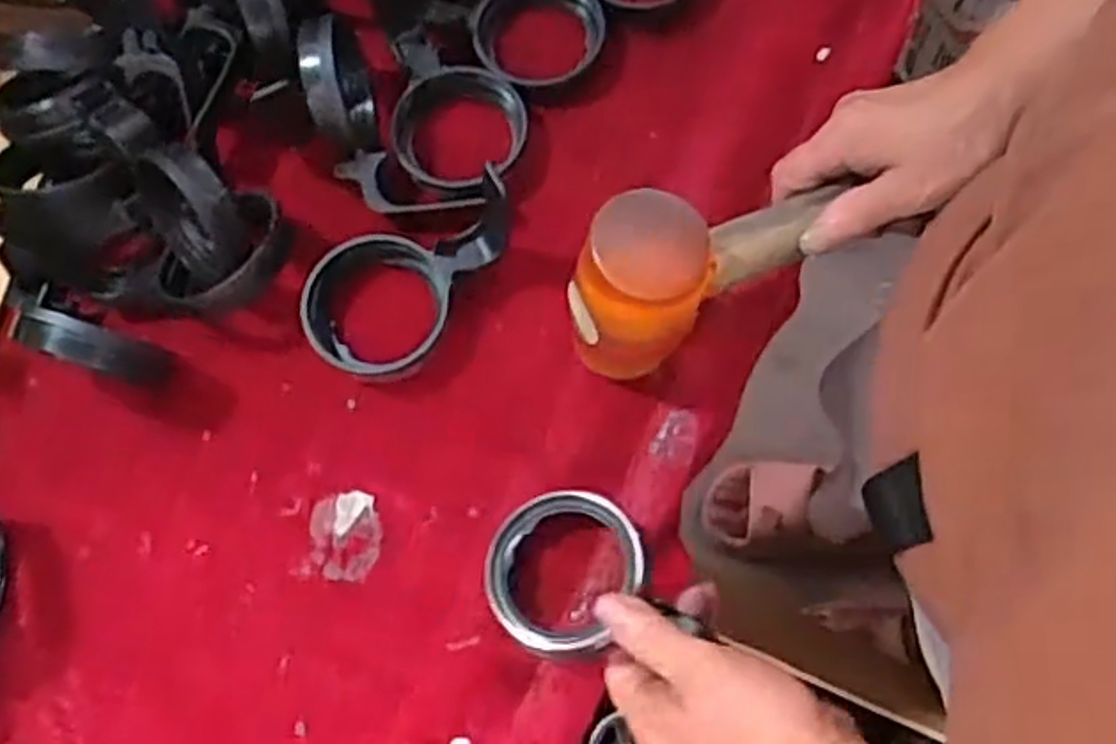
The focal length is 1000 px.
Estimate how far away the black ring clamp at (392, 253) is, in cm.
49.6
